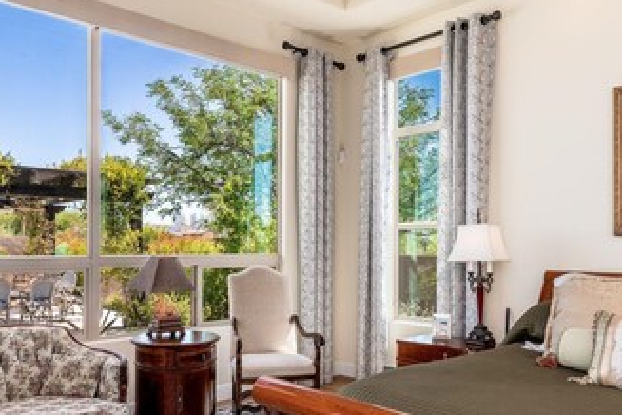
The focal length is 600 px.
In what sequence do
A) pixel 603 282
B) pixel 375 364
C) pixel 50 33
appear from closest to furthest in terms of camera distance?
pixel 603 282, pixel 50 33, pixel 375 364

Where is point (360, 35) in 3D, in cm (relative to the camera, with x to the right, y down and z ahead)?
(43, -149, 532)

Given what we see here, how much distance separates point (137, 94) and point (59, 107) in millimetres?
590

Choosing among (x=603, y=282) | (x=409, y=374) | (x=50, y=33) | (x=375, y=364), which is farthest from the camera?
(x=375, y=364)

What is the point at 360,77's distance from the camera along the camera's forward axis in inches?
212

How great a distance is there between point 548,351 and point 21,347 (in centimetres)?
277

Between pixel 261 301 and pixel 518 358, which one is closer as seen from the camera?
pixel 518 358

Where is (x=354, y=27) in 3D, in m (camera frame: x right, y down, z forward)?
(0.36, -1.49, 5.10)

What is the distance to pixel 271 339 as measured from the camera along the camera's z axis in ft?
14.2

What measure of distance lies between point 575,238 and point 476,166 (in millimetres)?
803

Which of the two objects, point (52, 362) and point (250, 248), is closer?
point (52, 362)

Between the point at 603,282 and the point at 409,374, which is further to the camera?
the point at 603,282

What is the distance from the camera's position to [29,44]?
3.81 meters

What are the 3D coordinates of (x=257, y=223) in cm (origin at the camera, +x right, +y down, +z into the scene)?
(-45, 14, 496)

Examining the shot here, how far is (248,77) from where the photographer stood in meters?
4.95

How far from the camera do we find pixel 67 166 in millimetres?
3896

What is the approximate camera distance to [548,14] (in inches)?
160

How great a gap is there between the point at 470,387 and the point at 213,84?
129 inches

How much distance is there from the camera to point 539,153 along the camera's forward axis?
4.05 m

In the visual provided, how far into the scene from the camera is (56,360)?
127 inches

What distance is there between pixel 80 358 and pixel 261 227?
209 centimetres

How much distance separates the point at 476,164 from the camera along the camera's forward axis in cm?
418

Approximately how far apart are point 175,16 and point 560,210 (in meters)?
3.00
